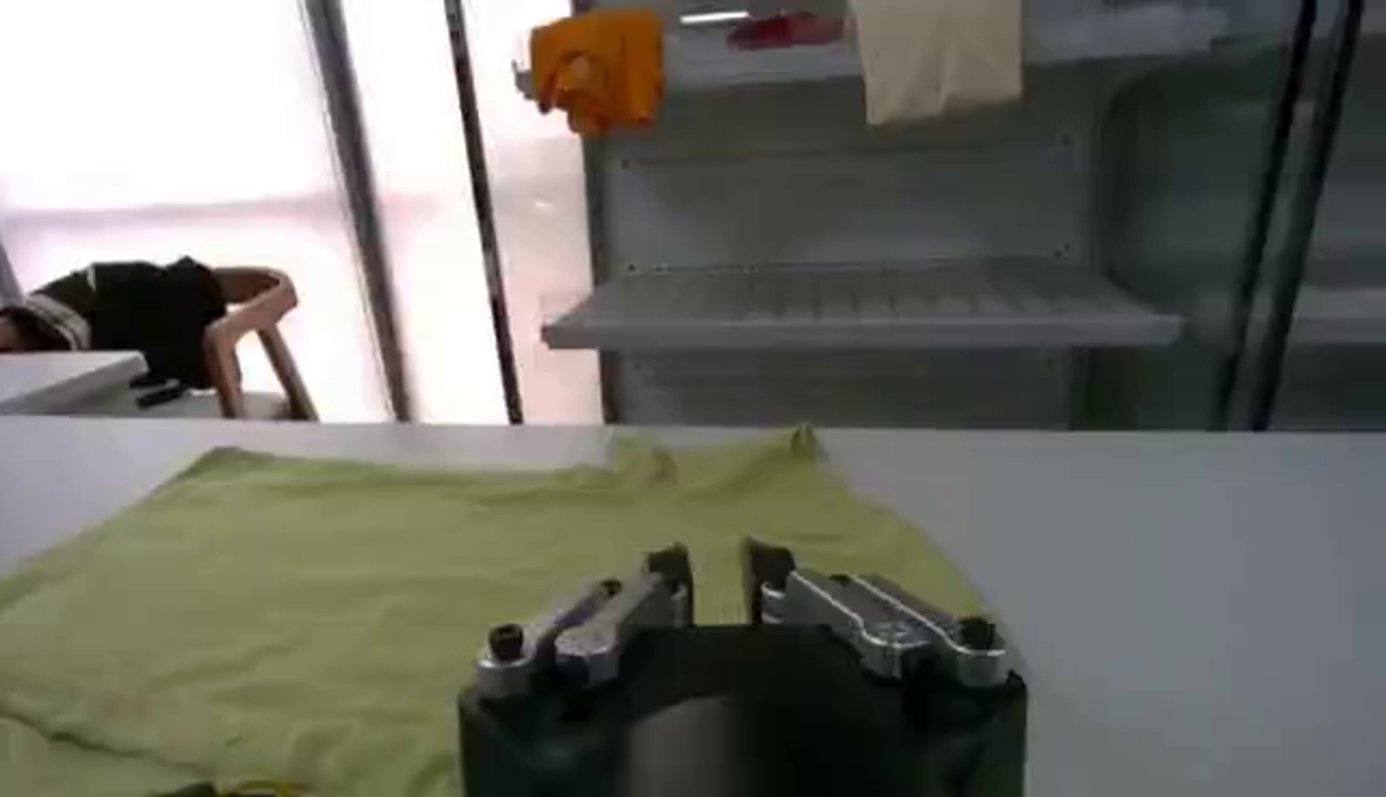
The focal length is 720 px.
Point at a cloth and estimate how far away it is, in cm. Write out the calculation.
Location: (598, 50)
Opposite edges: (531, 71), (661, 71)
Span in the image = 661 − 531 = 130 px
True span ≈ 18.3 cm
Depth = focal length × true span / span in the image = 720 × 18.3 / 130 = 101.4 cm
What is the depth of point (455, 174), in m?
1.667
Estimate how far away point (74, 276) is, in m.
1.622
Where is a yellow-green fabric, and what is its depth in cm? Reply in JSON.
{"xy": [243, 637], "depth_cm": 33.1}
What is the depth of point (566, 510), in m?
0.427
